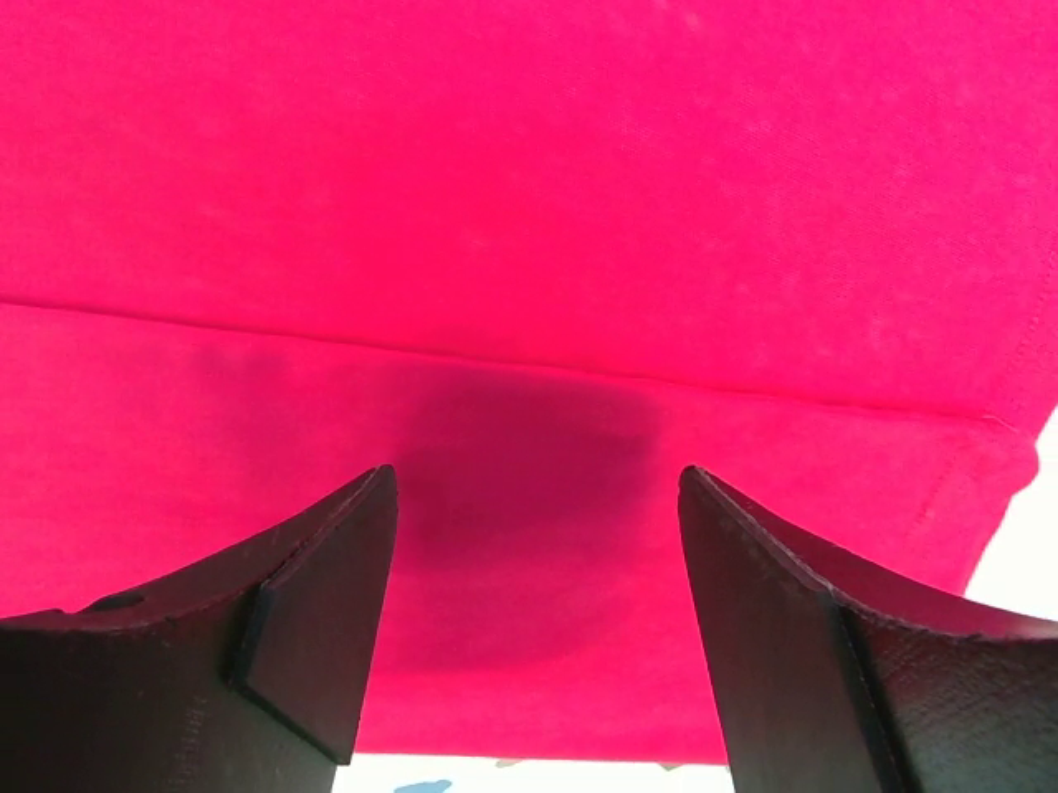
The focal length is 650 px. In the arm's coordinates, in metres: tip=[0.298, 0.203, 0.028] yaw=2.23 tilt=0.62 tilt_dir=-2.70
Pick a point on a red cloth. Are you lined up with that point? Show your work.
Red cloth: pixel (541, 255)
Where the gripper would land, going straight down: (529, 465)
Error right in the picture ≈ 0.003 m
Error up in the picture ≈ 0.051 m
Picture right, in the arm's axes = (cos(yaw), sin(yaw)) = (cos(2.23), sin(2.23)) = (-0.612, 0.790)
Picture up, in the arm's axes = (-sin(yaw), cos(yaw)) = (-0.790, -0.612)
Move = error right * picture right + error up * picture up = 0.003 * (-0.612, 0.790) + 0.051 * (-0.790, -0.612) = (-0.042, -0.029) m
Goal = tip + move = (0.298, 0.203) + (-0.042, -0.029) = (0.256, 0.174) m
Distance to move = sqrt((-0.042)^2 + (-0.029)^2) = 0.051 m
Lined up (within 0.02 m)? 0.051 >= 0.02, so no
